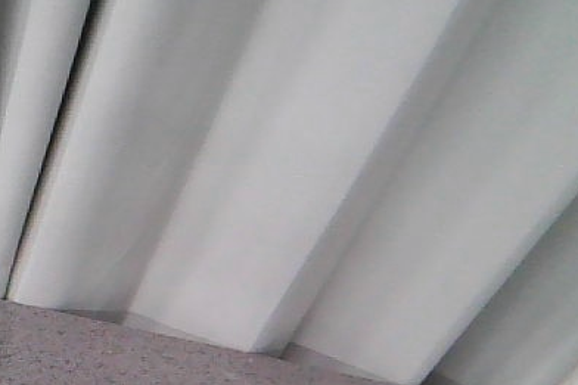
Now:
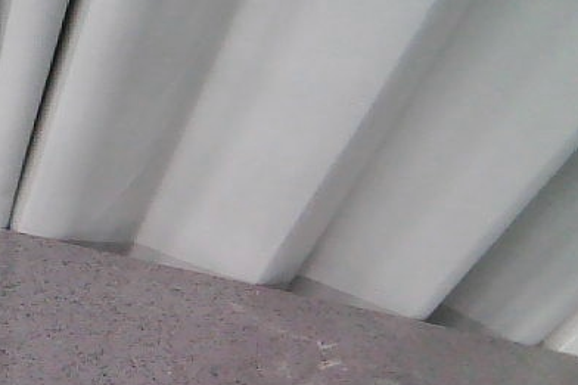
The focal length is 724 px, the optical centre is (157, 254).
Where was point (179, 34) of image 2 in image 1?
[170, 114]
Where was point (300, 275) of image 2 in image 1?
[292, 342]
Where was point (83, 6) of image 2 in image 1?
[79, 89]
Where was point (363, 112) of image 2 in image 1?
[347, 186]
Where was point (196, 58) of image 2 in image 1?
[187, 135]
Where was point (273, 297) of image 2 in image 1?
[266, 364]
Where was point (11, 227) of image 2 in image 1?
[7, 298]
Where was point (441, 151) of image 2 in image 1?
[424, 221]
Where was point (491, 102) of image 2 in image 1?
[470, 175]
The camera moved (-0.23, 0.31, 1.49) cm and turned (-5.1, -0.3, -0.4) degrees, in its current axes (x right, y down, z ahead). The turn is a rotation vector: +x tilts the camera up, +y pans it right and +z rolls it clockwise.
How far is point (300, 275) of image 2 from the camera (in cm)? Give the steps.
In image 1: (292, 342)
Lens distortion: small
Corrected for the turn = (292, 342) rotated by (5.1, 0.3, 0.4) degrees = (295, 278)
Shift in x = 295 - 300 = -5 px, too small to triangulate
Estimated depth: about 73.8 cm
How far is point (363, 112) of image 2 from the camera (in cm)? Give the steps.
In image 1: (347, 186)
Lens distortion: small
Corrected for the turn = (347, 186) rotated by (5.1, 0.3, 0.4) degrees = (354, 121)
Shift in x = 354 - 363 = -9 px, too small to triangulate
Estimated depth: about 53.8 cm
